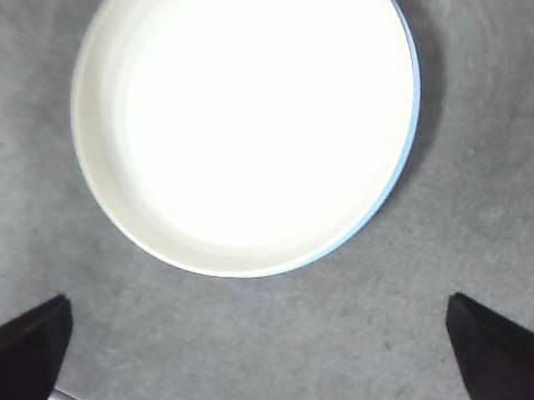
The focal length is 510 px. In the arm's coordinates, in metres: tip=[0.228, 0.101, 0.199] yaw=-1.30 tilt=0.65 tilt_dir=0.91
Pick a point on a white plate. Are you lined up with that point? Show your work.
White plate: at (244, 93)
Where the gripper would land if it went straight down: (390, 283)
Error right in the picture ≈ -0.083 m
Error up in the picture ≈ 0.115 m
Picture right, in the arm's axes = (cos(yaw), sin(yaw)) = (cos(-1.30), sin(-1.30)) = (0.267, -0.964)
Picture up, in the arm's axes = (-sin(yaw), cos(yaw)) = (0.964, 0.267)
Move = error right × picture right + error up × picture up = -0.083 × (0.267, -0.964) + 0.115 × (0.964, 0.267) = (0.089, 0.111) m
Goal = tip + move = (0.228, 0.101) + (0.089, 0.111) = (0.317, 0.212) m
Length of the move = √(0.089² + 0.111²) = 0.142 m
Lined up (within 0.02 m)? 0.142 ≥ 0.02, so no
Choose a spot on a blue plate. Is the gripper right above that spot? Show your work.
Blue plate: at (403, 150)
Where the gripper would land if it went straight down: (390, 283)
Error right in the picture ≈ 0.014 m
Error up in the picture ≈ 0.068 m
Picture right, in the arm's axes = (cos(yaw), sin(yaw)) = (cos(-1.30), sin(-1.30)) = (0.267, -0.964)
Picture up, in the arm's axes = (-sin(yaw), cos(yaw)) = (0.964, 0.267)
Move = error right × picture right + error up × picture up = 0.014 × (0.267, -0.964) + 0.068 × (0.964, 0.267) = (0.069, 0.005) m
Goal = tip + move = (0.228, 0.101) + (0.069, 0.005) = (0.297, 0.106) m
Length of the move = √(0.069² + 0.005²) = 0.069 m
Lined up (within 0.02 m)? 0.069 ≥ 0.02, so no
